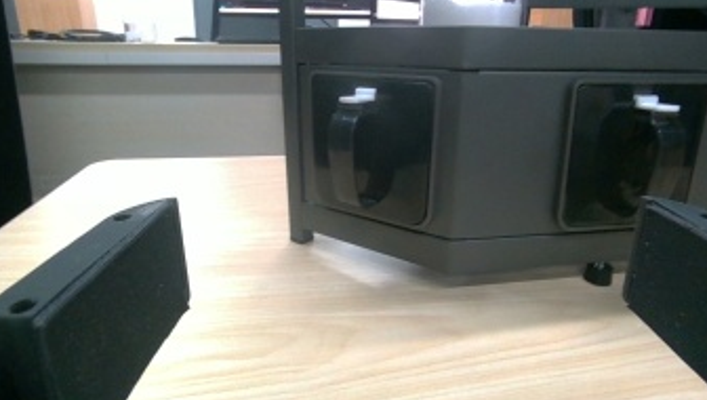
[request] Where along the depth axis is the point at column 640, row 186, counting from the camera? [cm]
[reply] 20.8 centimetres
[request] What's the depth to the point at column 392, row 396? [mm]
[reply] 159 millimetres
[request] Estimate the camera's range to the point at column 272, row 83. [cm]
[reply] 156.1 centimetres
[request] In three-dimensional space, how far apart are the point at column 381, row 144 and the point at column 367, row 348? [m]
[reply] 0.092 metres
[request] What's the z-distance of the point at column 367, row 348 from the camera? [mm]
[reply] 185 millimetres
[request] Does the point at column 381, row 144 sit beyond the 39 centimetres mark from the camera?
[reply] no
